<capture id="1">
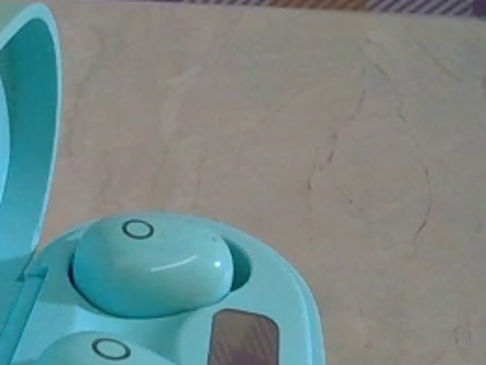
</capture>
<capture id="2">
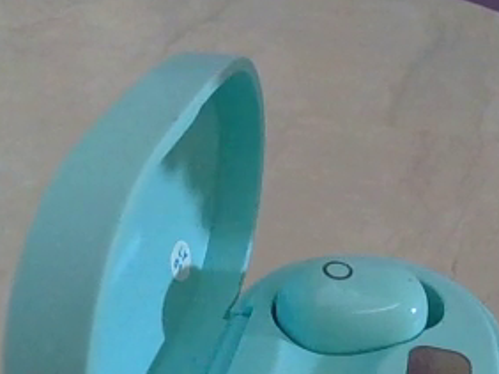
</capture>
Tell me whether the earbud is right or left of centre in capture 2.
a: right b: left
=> a
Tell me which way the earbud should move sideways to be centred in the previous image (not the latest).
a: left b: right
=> b
